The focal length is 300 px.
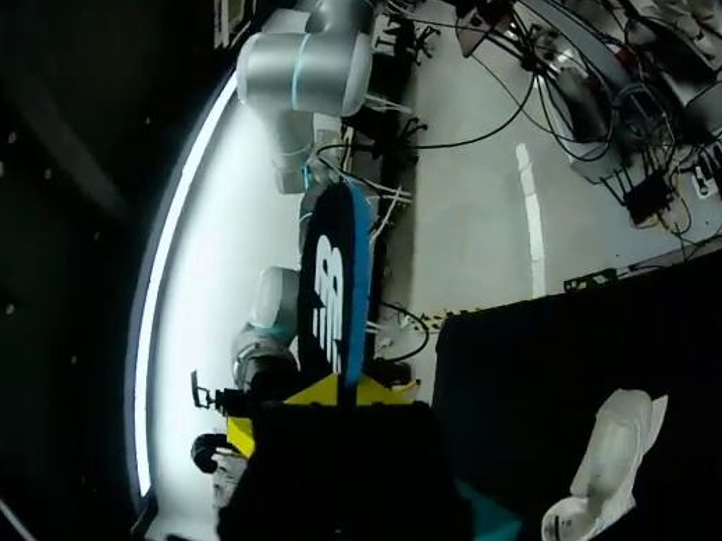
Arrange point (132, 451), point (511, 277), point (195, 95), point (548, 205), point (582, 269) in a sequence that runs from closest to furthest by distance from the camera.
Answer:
point (582, 269)
point (548, 205)
point (511, 277)
point (132, 451)
point (195, 95)

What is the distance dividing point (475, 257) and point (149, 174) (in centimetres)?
335.5

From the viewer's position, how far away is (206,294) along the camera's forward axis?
286.7cm

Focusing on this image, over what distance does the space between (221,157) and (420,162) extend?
2.414 m

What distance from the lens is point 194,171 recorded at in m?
2.902

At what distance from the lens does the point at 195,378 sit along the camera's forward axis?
206.8 centimetres

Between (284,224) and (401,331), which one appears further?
(284,224)

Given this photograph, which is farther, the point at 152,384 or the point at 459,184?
the point at 152,384

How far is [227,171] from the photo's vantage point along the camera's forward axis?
3.191m

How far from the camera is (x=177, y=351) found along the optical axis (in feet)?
8.739

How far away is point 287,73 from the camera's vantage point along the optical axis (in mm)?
300

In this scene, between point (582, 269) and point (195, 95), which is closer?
point (582, 269)

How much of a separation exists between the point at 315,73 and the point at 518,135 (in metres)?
1.744

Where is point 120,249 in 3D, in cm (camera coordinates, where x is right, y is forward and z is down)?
(-252.8, 231.9, -22.5)

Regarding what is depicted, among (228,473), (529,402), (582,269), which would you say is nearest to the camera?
(529,402)

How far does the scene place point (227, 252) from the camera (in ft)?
9.884

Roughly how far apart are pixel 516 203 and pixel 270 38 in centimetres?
164.0

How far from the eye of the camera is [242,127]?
11.006 feet

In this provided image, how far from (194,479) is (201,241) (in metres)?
2.880

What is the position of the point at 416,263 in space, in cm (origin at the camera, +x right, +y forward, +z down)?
(52.7, 274.2, -6.6)

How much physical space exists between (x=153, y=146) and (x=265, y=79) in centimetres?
346.3

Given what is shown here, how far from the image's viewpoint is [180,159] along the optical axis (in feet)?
8.803

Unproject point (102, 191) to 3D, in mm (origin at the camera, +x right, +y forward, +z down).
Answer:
(-2326, 1802, -730)
